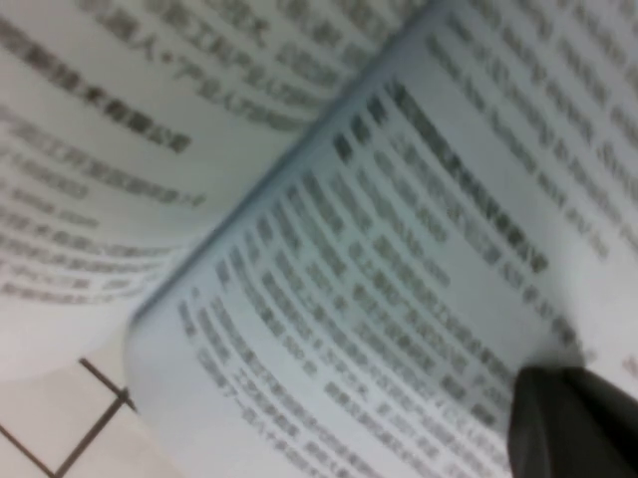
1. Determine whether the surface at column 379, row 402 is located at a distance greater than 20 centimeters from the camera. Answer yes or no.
no
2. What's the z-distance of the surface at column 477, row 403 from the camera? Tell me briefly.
Close to 12.3 centimeters.
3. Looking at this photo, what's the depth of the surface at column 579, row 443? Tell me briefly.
It's roughly 8.6 centimeters from the lens.
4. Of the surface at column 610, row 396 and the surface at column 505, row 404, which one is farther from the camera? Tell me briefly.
the surface at column 505, row 404
